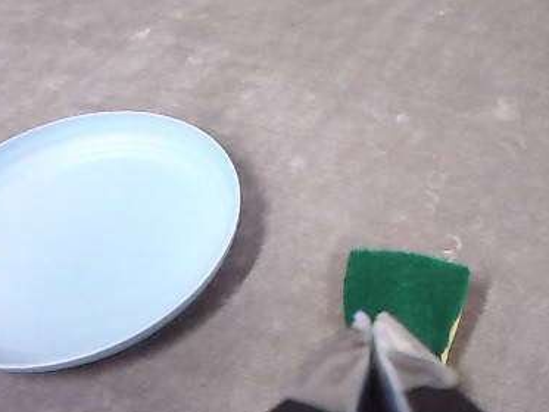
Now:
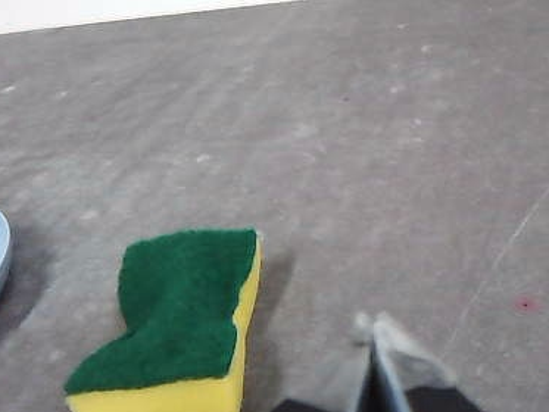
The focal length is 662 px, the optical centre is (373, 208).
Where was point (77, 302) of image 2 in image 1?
[292, 269]
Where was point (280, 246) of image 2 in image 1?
[477, 263]
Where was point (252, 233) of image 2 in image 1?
[465, 270]
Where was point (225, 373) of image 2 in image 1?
out of view
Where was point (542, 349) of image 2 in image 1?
out of view
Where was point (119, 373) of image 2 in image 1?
hidden
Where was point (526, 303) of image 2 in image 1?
out of view
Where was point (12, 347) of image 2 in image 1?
[239, 304]
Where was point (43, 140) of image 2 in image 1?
[245, 42]
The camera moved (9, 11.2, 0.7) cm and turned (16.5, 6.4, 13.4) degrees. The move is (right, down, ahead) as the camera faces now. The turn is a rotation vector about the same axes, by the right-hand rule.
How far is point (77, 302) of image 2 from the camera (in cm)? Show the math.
In image 1: (292, 269)
Lens distortion: small
Corrected for the turn = (292, 269) rotated by (-16.5, -6.4, -13.4) degrees = (248, 503)
Disparity in y = 503 - 302 = 201 px
Pixels from centre = 503 - 208 = 295 px
Depth = (focal length * move down - pixels from centre * move ahead) / disparity = (662 * 11.2 - 295 * 0.7) / 201 = (7414.4 - 206.5) / 201 = 7207.9 / 201 = 35.9 cm
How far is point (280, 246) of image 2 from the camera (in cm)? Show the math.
In image 1: (477, 263)
Lens distortion: small
Corrected for the turn = (477, 263) rotated by (-16.5, -6.4, -13.4) degrees = (440, 443)
Disparity in y = 443 - 246 = 197 px
Pixels from centre = 443 - 208 = 235 px
Depth = (focal length * move down - pixels from centre * move ahead) / disparity = (662 * 11.2 - 235 * 0.7) / 197 = (7414.4 - 164.5) / 197 = 7249.9 / 197 = 36.8 cm
